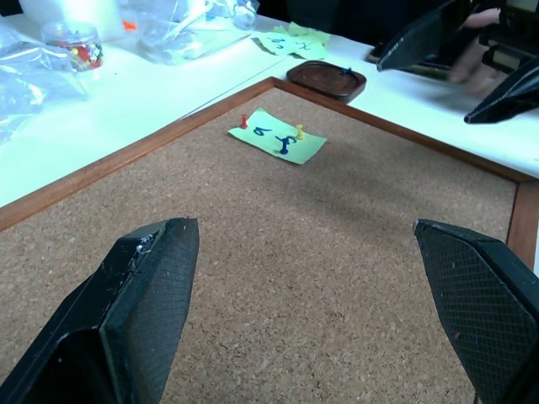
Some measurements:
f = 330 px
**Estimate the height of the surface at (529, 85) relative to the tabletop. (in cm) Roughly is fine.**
11

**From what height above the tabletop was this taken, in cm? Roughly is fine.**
17

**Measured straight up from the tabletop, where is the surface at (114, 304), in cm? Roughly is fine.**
12

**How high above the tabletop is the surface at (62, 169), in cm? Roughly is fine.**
0

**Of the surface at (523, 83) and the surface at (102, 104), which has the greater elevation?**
surface at (523, 83)

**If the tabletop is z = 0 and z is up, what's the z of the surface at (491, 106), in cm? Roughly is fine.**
10

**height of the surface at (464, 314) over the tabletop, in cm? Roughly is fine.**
11

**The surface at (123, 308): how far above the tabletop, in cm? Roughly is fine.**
12

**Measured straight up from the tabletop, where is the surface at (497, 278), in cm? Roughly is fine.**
12

